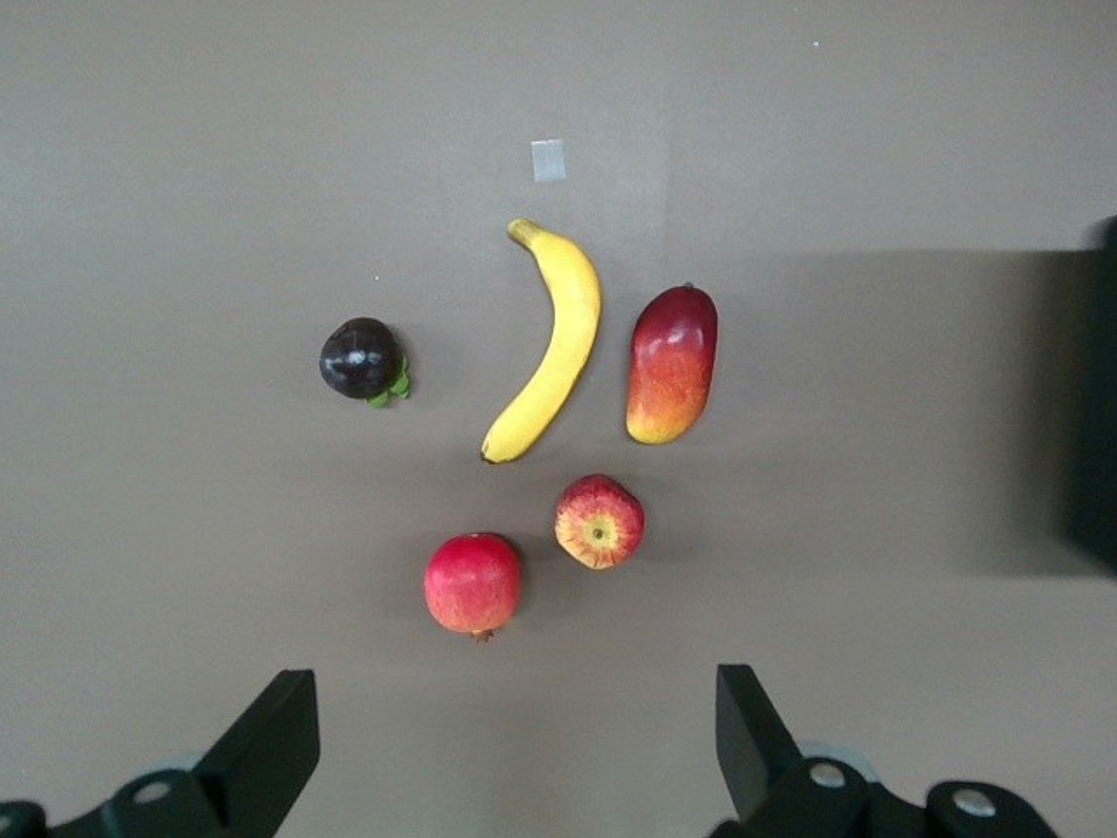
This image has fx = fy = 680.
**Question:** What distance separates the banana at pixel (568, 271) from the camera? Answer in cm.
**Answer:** Its depth is about 50.7 cm.

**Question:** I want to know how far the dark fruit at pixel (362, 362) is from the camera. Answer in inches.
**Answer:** Depth: 19.7 in.

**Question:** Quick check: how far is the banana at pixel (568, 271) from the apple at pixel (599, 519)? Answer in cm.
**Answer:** I get 18.7 cm.

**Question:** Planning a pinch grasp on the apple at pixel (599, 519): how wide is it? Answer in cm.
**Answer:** Best guess: 7.0 cm.

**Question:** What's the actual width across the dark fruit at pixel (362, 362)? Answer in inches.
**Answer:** Around 2.4 in, I'd say.

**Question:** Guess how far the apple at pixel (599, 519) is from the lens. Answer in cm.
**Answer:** Close to 50.9 cm.

